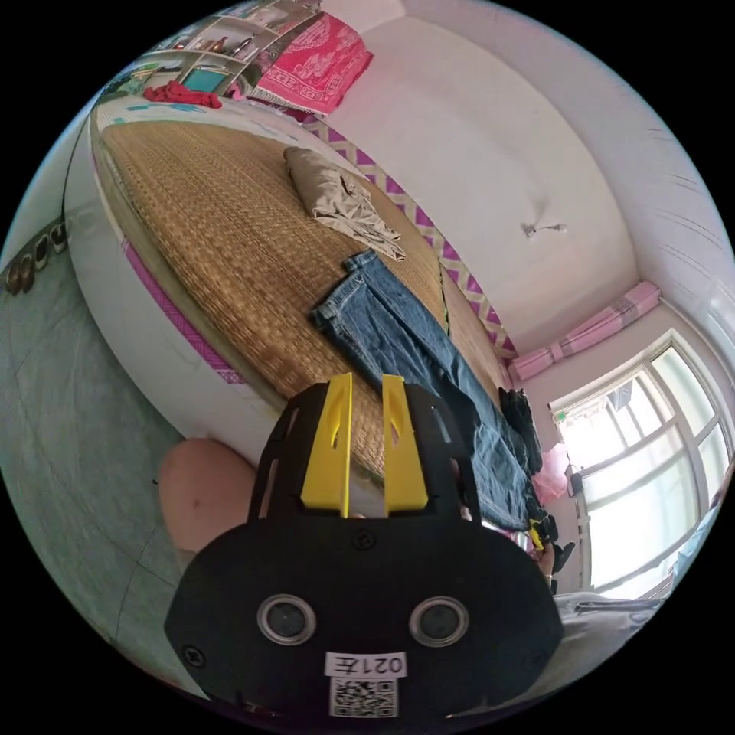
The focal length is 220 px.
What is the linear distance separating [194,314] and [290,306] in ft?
0.44

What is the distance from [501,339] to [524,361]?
1.420 ft

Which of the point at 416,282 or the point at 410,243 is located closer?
the point at 416,282

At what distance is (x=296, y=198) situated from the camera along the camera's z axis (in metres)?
0.42

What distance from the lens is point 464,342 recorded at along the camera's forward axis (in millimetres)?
1070

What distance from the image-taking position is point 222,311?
21.1cm

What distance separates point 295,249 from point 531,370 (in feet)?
9.75

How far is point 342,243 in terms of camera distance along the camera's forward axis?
18.85 inches

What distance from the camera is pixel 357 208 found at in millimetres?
498

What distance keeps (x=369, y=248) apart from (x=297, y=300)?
16.34 inches

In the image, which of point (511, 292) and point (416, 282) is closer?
point (416, 282)

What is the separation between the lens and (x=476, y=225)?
5.987 feet

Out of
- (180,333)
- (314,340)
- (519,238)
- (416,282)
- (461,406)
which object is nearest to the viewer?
(180,333)

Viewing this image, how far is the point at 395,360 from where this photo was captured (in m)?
0.43

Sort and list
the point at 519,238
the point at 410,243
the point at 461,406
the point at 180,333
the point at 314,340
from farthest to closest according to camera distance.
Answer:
the point at 519,238
the point at 410,243
the point at 461,406
the point at 314,340
the point at 180,333

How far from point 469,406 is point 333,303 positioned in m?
0.46

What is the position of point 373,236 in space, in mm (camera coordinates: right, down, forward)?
(14, -440, 610)

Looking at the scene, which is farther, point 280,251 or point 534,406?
point 534,406

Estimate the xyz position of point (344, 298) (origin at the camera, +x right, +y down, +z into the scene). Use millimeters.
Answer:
(-44, -137, 376)

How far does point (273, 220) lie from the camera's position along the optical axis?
330mm

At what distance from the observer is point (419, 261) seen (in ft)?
3.67

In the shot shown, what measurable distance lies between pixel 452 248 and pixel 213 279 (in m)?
2.50

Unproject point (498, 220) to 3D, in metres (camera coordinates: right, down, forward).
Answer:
(1.383, -1.649, 1.723)
